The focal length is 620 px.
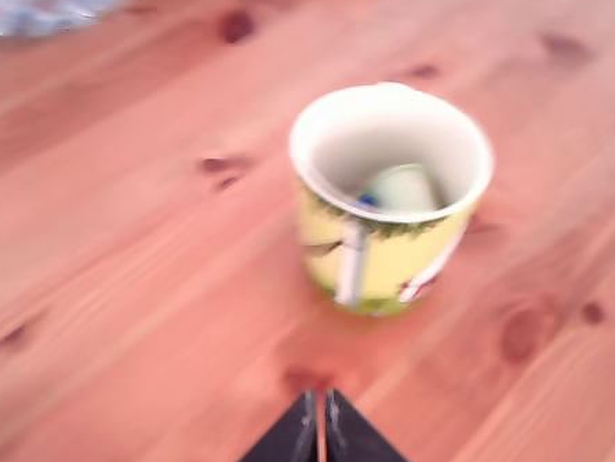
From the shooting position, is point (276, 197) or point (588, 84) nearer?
point (276, 197)

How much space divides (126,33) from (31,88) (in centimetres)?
7.8

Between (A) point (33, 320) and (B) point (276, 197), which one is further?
(B) point (276, 197)

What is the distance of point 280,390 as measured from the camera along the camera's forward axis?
0.274 m

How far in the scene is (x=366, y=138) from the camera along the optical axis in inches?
11.76

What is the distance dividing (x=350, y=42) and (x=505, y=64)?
106 mm

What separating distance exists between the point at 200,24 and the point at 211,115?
95 millimetres

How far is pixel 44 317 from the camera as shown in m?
0.291

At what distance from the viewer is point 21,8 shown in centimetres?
40.9

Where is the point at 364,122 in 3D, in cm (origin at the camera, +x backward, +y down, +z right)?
(-29.3, -5.0, 2.6)

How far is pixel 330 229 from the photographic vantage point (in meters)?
0.257

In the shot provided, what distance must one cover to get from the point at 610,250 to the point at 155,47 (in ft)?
1.014

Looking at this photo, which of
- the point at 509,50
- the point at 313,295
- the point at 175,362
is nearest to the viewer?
the point at 175,362

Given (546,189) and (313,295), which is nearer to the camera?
(313,295)

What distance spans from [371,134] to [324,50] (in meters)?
0.158

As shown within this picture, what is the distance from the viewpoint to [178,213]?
1.106 feet

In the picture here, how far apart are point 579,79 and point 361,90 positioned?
8.50 inches

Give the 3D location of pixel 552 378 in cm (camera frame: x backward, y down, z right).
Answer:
(-28.5, 6.8, 11.2)

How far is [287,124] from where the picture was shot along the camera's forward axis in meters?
0.387

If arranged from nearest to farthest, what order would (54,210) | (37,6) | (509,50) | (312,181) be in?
(312,181) → (54,210) → (37,6) → (509,50)

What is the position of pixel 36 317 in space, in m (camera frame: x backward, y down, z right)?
(-0.291, 0.041, -0.128)

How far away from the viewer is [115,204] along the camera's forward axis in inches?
13.32

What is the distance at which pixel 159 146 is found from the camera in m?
0.369
